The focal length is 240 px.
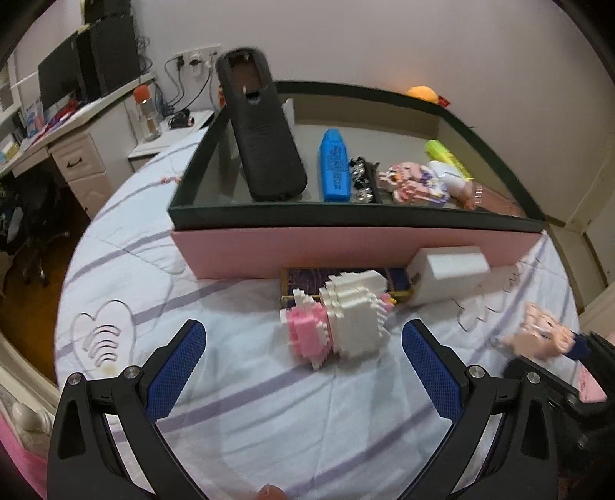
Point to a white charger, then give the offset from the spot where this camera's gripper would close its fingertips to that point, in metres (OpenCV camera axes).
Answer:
(446, 275), offset (0.080, -0.022, -0.018)

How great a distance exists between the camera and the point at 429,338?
8.7cm

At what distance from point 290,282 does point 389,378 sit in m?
0.08

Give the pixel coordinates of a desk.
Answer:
(69, 127)

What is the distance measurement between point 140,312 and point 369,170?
0.21 metres

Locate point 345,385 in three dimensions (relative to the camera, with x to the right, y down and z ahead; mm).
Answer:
(23, 69, 109)

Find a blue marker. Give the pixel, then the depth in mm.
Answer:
(334, 169), 188 mm

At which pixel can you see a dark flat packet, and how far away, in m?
[308,277], 0.133 m

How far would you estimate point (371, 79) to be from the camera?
0.85 m

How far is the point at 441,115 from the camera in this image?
254mm

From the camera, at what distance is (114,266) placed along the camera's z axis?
139 millimetres

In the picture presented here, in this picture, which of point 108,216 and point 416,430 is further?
point 108,216

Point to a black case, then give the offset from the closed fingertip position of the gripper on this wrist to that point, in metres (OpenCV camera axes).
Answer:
(265, 139), offset (-0.026, -0.119, 0.029)

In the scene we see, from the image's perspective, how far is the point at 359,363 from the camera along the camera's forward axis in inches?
4.61

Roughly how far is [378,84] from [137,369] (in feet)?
4.05

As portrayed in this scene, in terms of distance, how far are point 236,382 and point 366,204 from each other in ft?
0.36

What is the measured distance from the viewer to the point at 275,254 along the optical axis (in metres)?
0.12

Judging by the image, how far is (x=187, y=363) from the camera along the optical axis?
86mm

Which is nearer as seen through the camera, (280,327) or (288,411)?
(288,411)

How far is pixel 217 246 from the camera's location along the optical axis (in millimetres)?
118

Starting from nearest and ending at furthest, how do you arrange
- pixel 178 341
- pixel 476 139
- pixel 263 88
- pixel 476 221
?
pixel 178 341 < pixel 476 221 < pixel 263 88 < pixel 476 139

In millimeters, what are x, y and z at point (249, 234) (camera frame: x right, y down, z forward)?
(-25, -9, 112)
